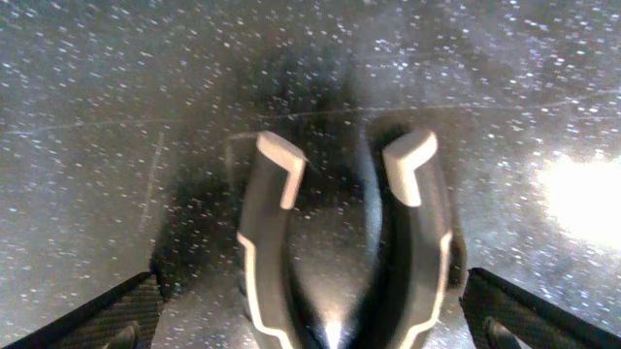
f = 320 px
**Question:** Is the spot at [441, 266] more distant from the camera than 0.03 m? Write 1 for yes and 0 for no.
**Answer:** 1

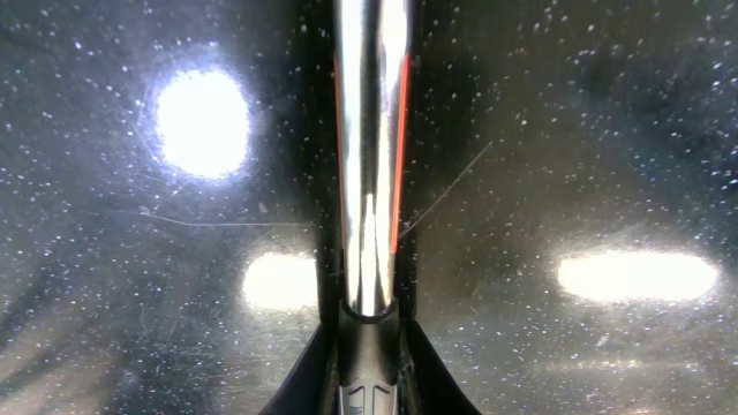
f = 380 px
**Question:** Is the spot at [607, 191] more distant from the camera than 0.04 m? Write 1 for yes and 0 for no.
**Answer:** 1

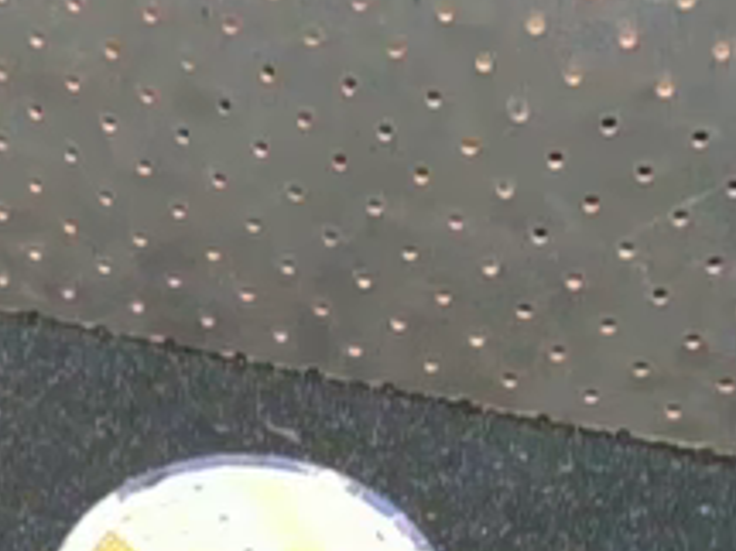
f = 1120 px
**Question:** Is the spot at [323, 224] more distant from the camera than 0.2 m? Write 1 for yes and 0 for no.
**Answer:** 1

